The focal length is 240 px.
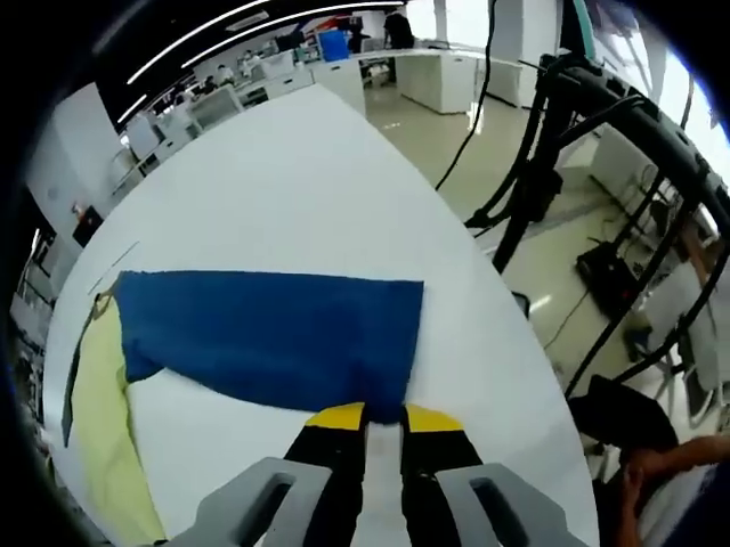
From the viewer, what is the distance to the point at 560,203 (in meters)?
1.241

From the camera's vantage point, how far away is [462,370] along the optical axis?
13.1 cm

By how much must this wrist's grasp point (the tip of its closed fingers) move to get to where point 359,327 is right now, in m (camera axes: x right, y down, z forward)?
(-0.022, -0.034, 0.018)

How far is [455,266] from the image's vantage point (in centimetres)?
16.7

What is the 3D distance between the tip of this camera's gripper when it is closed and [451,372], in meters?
0.033

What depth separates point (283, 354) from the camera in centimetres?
13.9

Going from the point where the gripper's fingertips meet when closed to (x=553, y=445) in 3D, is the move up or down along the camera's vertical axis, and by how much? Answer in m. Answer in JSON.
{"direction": "down", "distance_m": 0.040}

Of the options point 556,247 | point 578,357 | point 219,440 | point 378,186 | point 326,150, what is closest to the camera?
point 219,440

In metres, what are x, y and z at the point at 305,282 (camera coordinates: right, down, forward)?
(-0.052, -0.008, 0.169)

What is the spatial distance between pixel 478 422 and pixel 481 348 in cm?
4.6

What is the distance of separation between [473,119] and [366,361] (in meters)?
2.856

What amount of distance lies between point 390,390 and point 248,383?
9.0cm

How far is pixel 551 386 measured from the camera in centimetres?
11.9

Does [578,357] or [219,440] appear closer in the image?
[219,440]

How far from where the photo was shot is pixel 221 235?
217 millimetres

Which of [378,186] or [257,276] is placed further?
[378,186]

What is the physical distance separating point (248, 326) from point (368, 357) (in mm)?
91

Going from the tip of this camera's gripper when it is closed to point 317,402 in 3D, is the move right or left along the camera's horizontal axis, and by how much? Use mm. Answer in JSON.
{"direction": "left", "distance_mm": 45}

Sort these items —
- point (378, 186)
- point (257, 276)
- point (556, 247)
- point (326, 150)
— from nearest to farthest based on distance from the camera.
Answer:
point (257, 276)
point (378, 186)
point (326, 150)
point (556, 247)

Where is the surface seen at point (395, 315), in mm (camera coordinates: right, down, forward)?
(11, 14, 149)

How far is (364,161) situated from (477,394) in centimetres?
25.3

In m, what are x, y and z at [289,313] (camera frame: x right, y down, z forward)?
(-0.061, 0.014, 0.157)

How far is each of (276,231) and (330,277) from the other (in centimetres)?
8.3

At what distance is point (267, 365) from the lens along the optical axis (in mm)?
134

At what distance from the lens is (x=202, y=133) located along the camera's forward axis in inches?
52.18

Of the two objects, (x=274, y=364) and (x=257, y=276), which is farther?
(x=257, y=276)

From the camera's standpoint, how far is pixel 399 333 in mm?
143
